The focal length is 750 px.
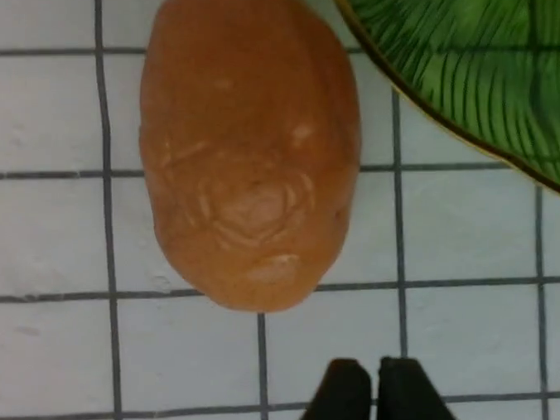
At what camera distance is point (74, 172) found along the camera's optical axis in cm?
25.4

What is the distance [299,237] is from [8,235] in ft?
0.35

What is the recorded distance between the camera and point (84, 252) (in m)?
0.25

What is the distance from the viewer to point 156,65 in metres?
0.20

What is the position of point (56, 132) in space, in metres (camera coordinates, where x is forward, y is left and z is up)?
(0.254, 0.072, 0.025)

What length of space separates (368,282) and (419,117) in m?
0.06

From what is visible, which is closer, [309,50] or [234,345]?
[309,50]

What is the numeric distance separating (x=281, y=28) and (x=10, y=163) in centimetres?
10.9

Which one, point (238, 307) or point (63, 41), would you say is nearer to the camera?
point (238, 307)

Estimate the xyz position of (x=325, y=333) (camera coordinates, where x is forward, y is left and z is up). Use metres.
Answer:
(0.249, -0.015, -0.041)

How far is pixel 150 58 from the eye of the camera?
210 mm

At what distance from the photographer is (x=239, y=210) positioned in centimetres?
19.3

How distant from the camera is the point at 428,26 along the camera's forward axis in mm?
245

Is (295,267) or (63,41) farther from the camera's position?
(63,41)

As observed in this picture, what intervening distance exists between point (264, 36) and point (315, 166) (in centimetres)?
3.6

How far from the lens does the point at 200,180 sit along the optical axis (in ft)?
0.64

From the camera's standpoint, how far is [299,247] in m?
0.20

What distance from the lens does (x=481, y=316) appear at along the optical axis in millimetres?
248

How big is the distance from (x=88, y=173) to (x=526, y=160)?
0.14 metres

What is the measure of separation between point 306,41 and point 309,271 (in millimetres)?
62

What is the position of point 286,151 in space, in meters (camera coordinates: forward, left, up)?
(0.193, -0.002, 0.015)
